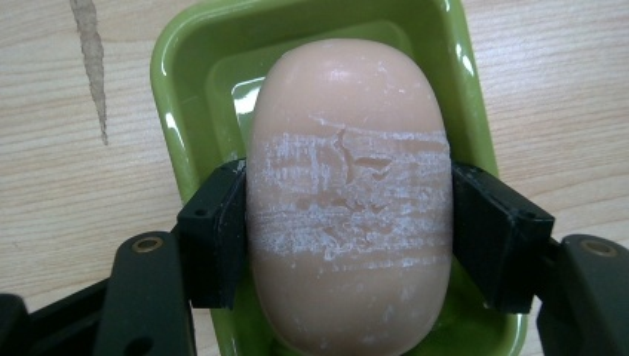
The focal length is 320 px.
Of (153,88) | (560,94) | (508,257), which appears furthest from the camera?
(560,94)

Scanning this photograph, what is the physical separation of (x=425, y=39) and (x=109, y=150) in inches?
4.89

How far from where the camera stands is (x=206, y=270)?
0.227 ft

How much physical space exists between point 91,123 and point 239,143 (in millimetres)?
64

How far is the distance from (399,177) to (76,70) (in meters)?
0.134

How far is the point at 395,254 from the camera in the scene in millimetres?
73

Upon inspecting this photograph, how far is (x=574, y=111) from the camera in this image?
0.126 meters

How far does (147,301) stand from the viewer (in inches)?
2.01

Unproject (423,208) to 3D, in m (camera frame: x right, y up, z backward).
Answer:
(0.025, -0.007, -0.074)

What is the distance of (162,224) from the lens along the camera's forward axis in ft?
0.426

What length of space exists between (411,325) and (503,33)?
0.383 feet

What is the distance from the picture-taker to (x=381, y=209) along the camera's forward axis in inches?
2.84

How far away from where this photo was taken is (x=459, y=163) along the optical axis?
8.5 centimetres

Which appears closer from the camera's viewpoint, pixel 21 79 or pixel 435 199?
pixel 435 199

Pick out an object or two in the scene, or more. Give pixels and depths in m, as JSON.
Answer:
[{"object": "soap bar", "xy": [349, 200], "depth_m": 0.072}, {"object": "green dish", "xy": [177, 111], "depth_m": 0.094}]

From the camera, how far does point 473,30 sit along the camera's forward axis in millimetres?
126

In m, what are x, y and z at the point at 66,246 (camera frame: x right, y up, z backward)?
(-0.102, -0.028, -0.131)

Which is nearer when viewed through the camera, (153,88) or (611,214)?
(153,88)
